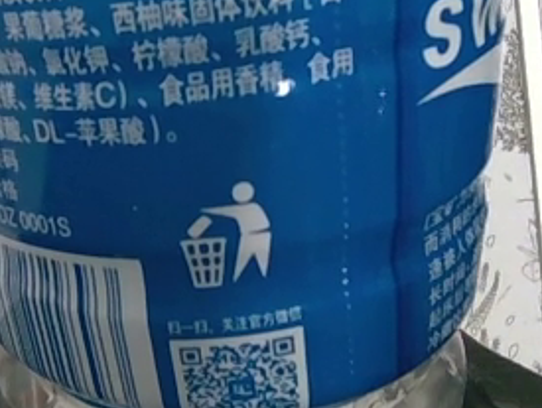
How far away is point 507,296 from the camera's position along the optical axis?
339mm

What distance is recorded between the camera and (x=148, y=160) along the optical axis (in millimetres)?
61

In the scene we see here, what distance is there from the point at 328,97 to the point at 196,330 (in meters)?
0.023

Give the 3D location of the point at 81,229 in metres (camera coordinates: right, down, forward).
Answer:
(-0.016, 0.002, 0.064)

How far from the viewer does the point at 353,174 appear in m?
0.064

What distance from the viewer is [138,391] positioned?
0.229 ft

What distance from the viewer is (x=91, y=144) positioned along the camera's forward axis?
61 mm

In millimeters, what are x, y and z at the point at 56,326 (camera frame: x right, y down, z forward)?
(-20, 11, 69)

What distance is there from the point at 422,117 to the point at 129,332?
0.031m

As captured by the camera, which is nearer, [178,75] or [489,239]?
[178,75]

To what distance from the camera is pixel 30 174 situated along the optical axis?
2.53 inches

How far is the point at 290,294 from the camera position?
0.066 meters

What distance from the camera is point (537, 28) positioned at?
0.345 metres

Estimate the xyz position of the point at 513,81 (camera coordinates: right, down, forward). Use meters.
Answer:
(0.105, -0.053, 0.344)

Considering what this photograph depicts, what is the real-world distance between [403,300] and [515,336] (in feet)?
0.936

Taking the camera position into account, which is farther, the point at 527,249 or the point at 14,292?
the point at 527,249

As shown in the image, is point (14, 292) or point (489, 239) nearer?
point (14, 292)

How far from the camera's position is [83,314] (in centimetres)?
6.7

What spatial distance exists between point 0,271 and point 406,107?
0.040 meters
